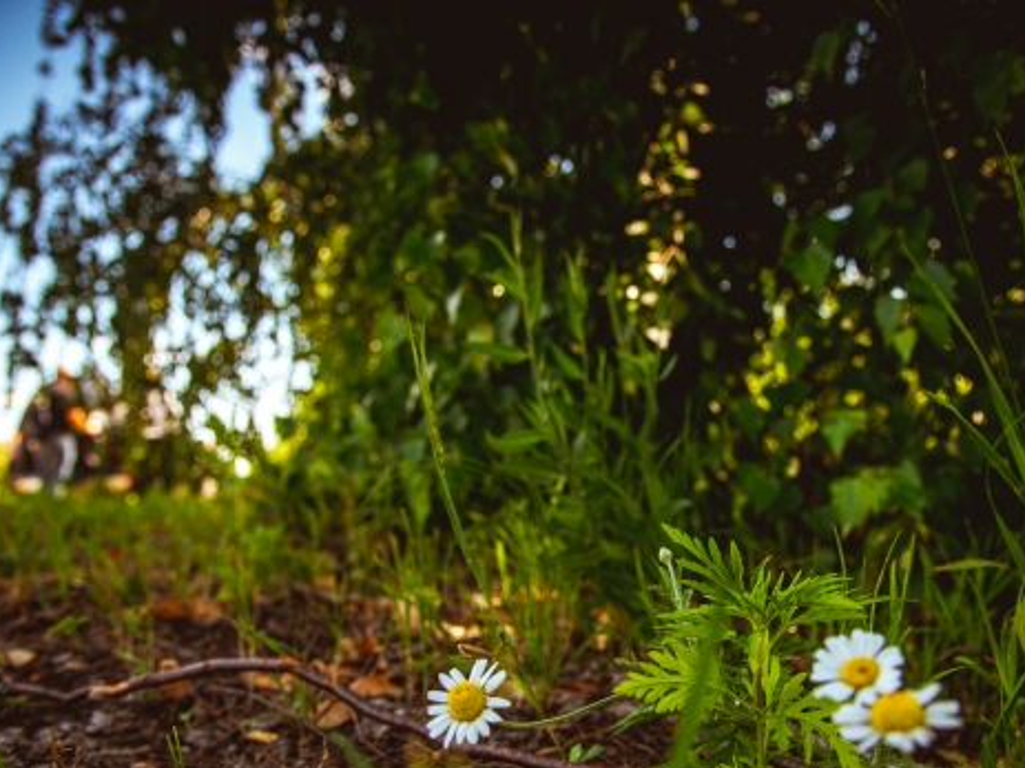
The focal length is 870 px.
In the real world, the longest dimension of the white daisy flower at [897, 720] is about 3.1cm.
